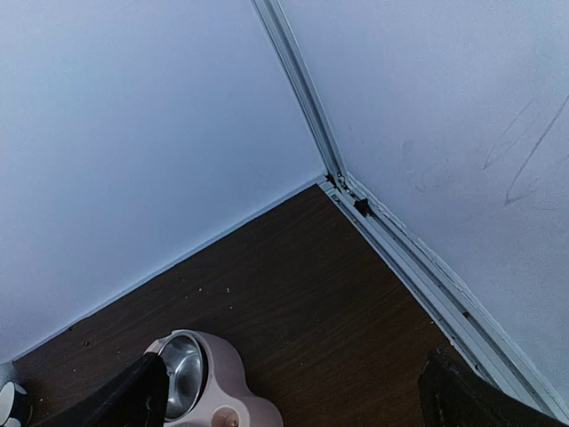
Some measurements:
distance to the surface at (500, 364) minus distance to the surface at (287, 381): -7.9 centimeters.
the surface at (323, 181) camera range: 57.6 centimeters.
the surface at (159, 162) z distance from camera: 48.1 centimeters.
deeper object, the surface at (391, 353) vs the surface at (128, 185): The surface at (128, 185).
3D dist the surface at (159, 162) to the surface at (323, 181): 30.4 centimeters.
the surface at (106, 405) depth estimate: 5.7 centimeters.
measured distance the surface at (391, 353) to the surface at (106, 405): 30.3 centimeters.
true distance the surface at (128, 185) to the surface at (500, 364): 59.9 centimeters.
